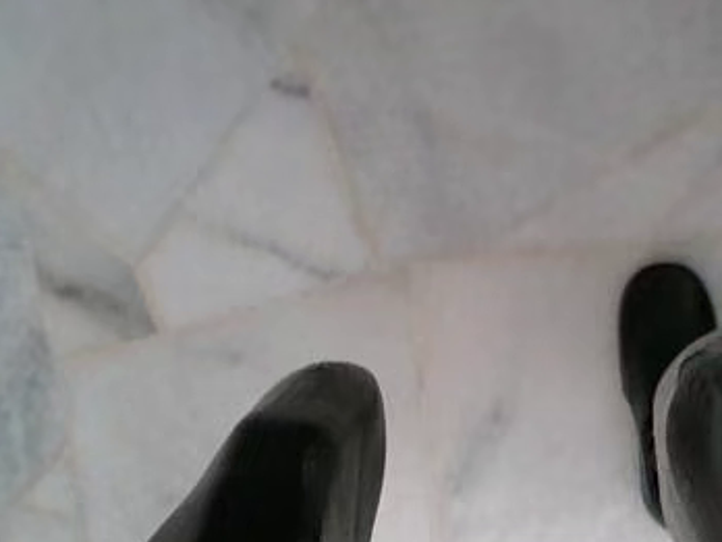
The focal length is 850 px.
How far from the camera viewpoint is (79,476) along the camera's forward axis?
75.1 centimetres

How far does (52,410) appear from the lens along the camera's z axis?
0.76 metres

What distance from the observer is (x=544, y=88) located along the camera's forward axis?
0.63m

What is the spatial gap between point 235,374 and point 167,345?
0.06m

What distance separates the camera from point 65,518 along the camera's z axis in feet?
2.49

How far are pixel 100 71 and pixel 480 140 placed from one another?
0.32 m

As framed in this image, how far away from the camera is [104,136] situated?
0.73 m

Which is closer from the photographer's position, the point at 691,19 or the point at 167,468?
the point at 691,19

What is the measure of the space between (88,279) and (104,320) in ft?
0.12

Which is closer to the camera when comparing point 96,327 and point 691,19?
point 691,19

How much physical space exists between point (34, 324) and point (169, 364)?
5.00 inches

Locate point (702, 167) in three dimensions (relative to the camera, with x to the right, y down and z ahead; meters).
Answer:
(0.247, -0.076, 0.595)

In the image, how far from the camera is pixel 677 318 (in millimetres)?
589

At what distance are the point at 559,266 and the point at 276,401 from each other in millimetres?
563

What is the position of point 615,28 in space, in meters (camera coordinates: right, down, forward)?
(0.185, -0.177, 0.612)

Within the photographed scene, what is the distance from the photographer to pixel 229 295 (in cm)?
70.4

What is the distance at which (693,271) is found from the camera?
0.60 meters

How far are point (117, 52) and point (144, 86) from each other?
0.115 ft

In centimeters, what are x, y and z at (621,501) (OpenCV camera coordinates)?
(19.8, 17.6, 61.6)

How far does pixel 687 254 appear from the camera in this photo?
1.964ft
